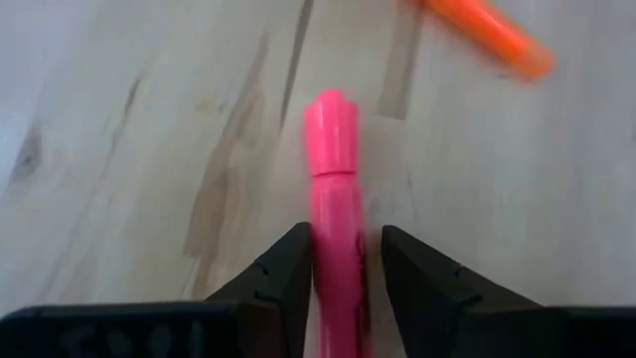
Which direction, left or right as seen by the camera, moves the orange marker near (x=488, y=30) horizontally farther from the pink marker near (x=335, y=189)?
Right.
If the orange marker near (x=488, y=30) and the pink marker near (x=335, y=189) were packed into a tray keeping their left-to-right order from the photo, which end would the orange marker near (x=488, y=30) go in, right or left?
Right.
